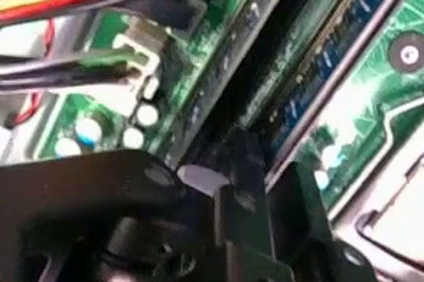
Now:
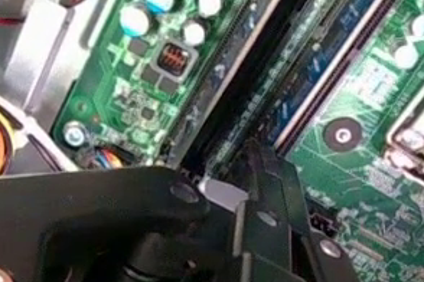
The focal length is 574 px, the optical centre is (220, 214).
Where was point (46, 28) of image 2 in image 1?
out of view
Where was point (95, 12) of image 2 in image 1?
[37, 131]
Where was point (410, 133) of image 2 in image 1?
hidden
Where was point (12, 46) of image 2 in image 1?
out of view
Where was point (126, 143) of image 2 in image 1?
hidden
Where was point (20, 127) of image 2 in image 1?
out of view
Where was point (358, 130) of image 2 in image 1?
hidden
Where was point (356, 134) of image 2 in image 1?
hidden
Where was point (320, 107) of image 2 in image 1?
hidden
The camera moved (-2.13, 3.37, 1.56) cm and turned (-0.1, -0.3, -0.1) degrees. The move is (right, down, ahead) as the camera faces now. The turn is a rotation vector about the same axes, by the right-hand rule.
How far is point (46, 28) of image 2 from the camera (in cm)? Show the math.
Match in image 1: out of view, so can't triangulate
Depth by eye ≈ 17.2 cm
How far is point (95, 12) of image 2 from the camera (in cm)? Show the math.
Match in image 1: (37, 131)
Lens distortion: small
Without the rotation = (37, 131) rotated by (0.1, 0.3, 0.1) degrees = (40, 130)
Parallax in y = 130 - 12 = 118 px
Pixels from centre = 130 - 214 = -84 px
Depth = (focal length × move down - pixels from centre × move ahead) / parallax = (574 × 3.37 - (-84) × 1.56) / 118 = (1934.38 - (-131.04)) / 118 = 2065.42 / 118 = 17.5 cm
